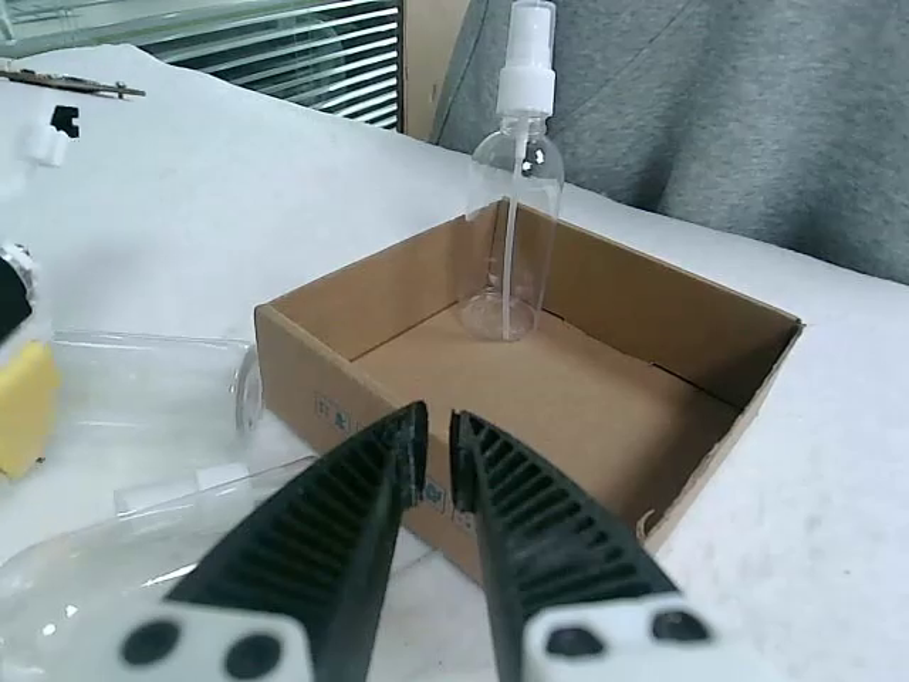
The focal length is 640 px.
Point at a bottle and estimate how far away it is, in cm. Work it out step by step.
Pixel: (516, 164)
Opposite edges: (472, 163), (563, 177)
Span in the image = √((563 - 472)² + (177 - 163)²) = 92 px
Actual span ≈ 4.0 cm
Depth = focal length × actual span / span in the image = 640 × 4.0 / 92 = 27.8 cm
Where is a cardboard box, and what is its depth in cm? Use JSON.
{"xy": [642, 375], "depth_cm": 30.7}
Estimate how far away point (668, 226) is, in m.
0.439
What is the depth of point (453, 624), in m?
0.205
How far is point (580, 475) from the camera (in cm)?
25.4
